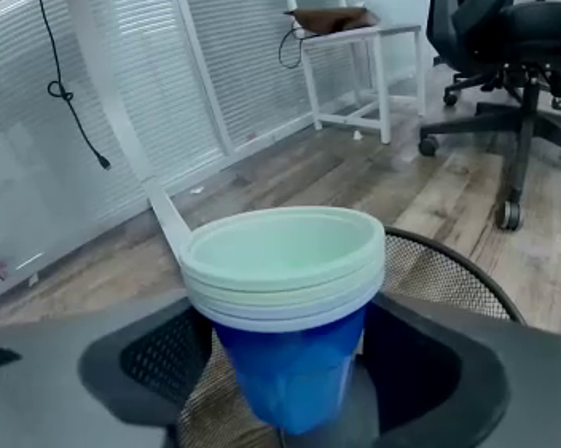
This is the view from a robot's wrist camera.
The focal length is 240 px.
The extra depth of point (353, 74) over point (82, 91) is 63.9 centimetres.
The distance between the lens and point (424, 113) is 95.5 centimetres.
Seen from the camera, point (411, 126) lies at a depth of 89.5 centimetres.
The depth at point (453, 19) is 33.0 centimetres.
Of point (93, 149) and point (380, 176), the one in front from the camera's view is point (93, 149).
The segment joining point (93, 149) and point (424, 113) has a length of 127.1 centimetres.
Measured in 3D, the distance from point (353, 74) to point (82, 91) is 137.0 centimetres.
A string stretched from point (411, 126) to point (453, 19) would measure 59.7 centimetres.
